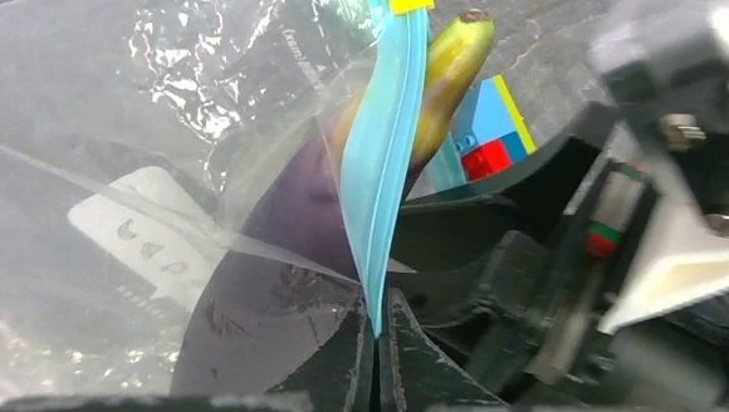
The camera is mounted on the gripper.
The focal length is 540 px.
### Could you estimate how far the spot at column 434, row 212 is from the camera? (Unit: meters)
0.197

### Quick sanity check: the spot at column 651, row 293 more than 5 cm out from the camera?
yes

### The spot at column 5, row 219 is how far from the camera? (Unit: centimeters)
34.0

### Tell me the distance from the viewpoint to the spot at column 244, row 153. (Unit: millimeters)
389

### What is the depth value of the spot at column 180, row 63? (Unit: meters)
0.392

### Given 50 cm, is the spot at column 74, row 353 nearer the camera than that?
yes

